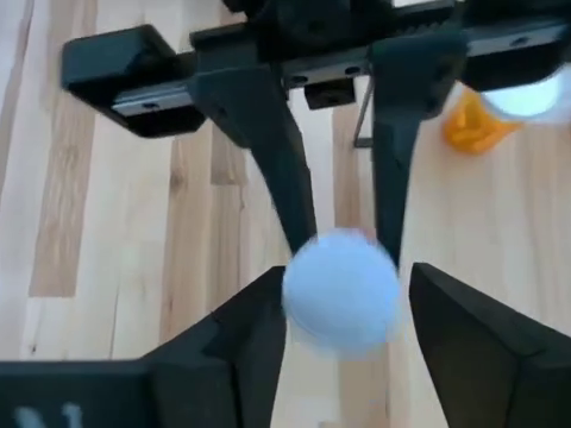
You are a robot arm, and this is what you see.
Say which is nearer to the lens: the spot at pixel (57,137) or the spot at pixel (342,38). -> The spot at pixel (342,38)
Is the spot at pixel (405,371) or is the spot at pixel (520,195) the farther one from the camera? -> The spot at pixel (405,371)
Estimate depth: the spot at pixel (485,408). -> 65 millimeters
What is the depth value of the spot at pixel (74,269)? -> 405 millimeters
